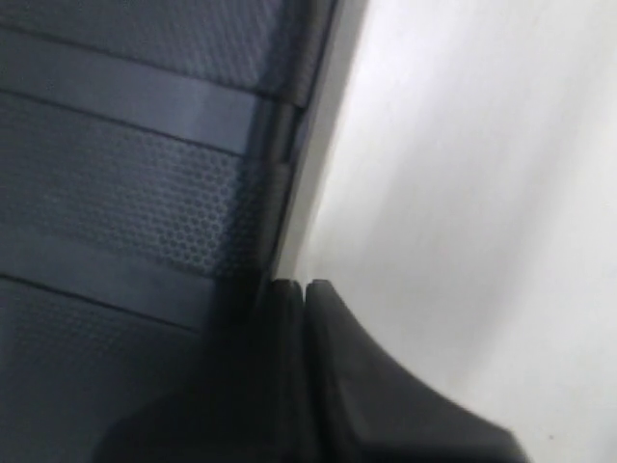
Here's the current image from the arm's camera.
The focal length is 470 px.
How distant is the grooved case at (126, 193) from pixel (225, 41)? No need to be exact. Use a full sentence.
Going straight from pixel (225, 41) to the grooved case at (126, 193) covers 4 centimeters.
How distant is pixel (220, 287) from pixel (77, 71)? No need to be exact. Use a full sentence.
Going straight from pixel (77, 71) to pixel (220, 287) covers 5 centimeters.
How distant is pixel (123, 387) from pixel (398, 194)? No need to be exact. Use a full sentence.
Going straight from pixel (398, 194) to pixel (123, 387) covers 9 centimeters.
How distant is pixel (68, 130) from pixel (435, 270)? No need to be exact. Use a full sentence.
Going straight from pixel (435, 270) to pixel (68, 130) covers 11 centimeters.
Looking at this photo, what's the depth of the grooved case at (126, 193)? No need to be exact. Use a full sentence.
In this image, the depth of the grooved case at (126, 193) is roughly 9 centimeters.
